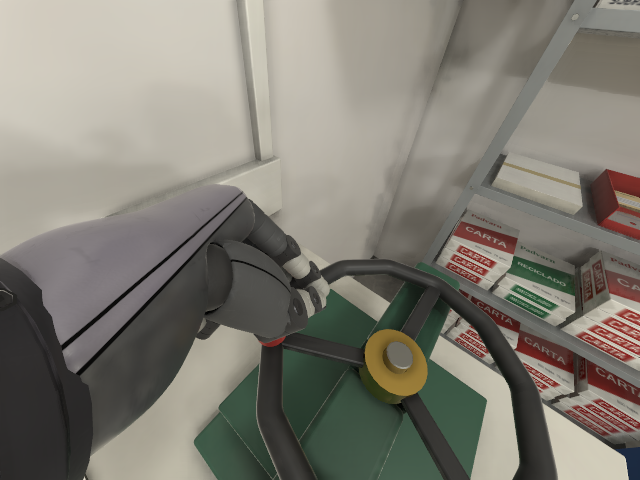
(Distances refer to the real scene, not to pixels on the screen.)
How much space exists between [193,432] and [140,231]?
0.37 meters

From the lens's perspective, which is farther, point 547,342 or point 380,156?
point 547,342

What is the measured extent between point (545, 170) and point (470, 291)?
1.630 feet

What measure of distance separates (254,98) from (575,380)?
1.55 metres

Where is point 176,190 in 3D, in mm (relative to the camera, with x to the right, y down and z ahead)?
(-211, -73, 343)

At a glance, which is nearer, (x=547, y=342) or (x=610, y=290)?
(x=610, y=290)

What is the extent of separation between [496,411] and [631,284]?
0.86m

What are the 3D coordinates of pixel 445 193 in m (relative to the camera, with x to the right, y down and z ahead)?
(0.637, -0.236, 1.180)

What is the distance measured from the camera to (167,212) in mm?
70

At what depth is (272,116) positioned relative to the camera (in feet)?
1.38

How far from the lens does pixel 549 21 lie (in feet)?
2.37

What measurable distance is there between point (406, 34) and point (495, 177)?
1.661ft

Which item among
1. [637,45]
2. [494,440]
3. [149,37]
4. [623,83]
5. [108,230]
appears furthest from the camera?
[623,83]

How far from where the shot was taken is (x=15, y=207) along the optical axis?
231 millimetres

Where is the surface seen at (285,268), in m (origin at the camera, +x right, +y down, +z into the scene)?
(-0.023, 0.019, 0.152)

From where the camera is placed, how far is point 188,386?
33.3cm

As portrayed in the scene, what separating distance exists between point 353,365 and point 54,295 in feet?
0.56

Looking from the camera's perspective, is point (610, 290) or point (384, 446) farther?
point (610, 290)

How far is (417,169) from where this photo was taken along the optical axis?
1.21 m

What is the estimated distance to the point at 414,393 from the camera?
0.493 feet

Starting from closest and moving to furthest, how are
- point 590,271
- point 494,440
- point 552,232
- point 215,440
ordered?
1. point 215,440
2. point 494,440
3. point 590,271
4. point 552,232

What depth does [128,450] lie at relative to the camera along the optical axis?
0.925ft

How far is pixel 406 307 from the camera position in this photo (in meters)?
0.23
